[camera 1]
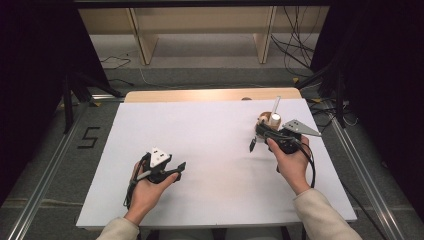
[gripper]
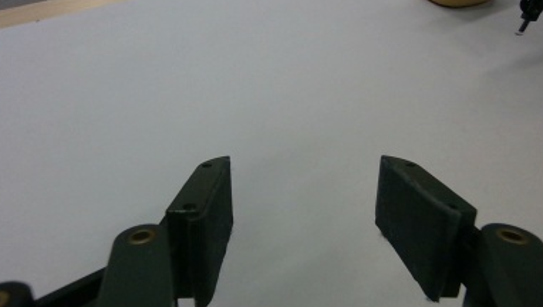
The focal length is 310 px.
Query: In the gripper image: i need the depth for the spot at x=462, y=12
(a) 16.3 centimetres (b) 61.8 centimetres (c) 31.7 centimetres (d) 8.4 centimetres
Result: c
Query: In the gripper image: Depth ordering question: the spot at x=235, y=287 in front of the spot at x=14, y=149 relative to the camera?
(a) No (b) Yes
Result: b
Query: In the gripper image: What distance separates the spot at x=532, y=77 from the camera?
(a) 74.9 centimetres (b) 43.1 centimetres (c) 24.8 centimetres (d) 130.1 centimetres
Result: c
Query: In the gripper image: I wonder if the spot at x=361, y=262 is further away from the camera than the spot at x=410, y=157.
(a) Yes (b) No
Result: b
